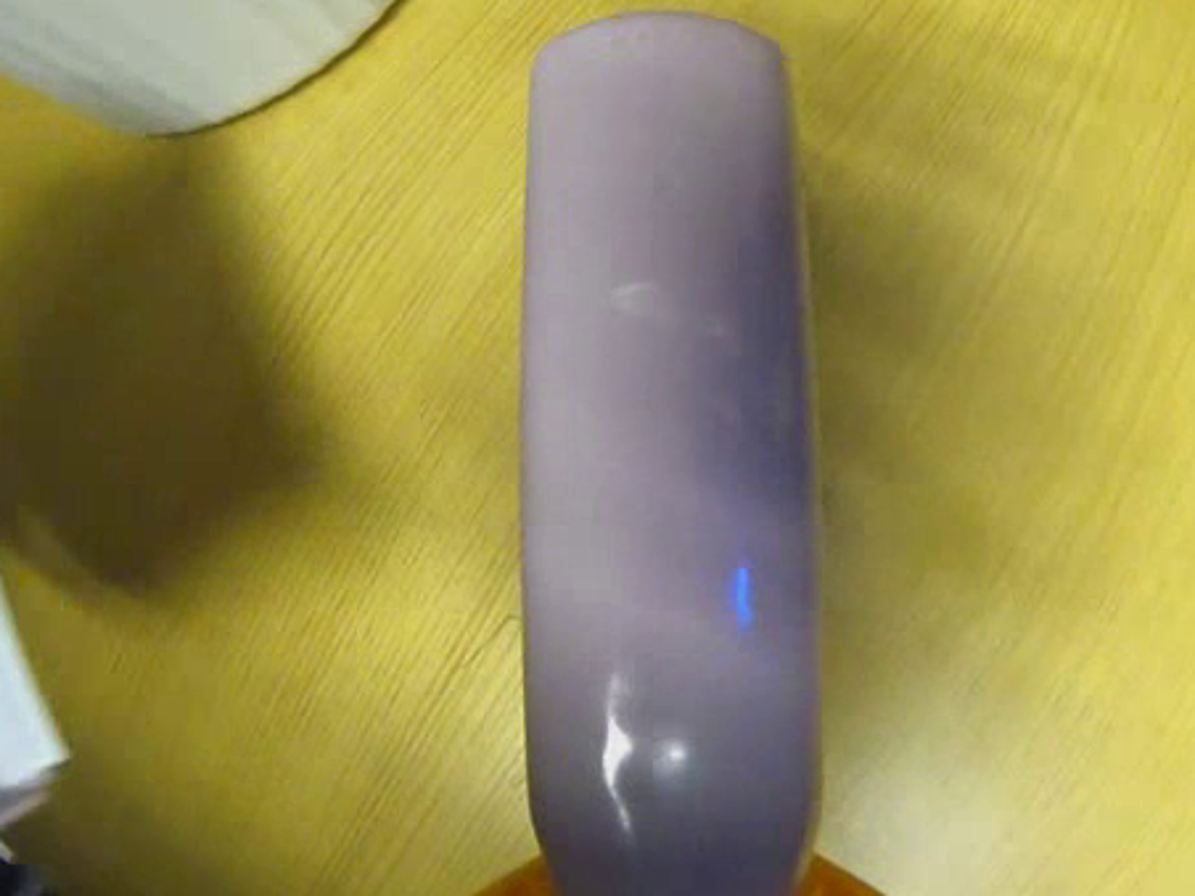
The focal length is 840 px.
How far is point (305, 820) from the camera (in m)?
0.15
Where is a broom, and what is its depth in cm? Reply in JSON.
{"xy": [667, 479], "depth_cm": 8.5}
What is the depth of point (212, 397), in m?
0.15
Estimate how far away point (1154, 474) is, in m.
0.14
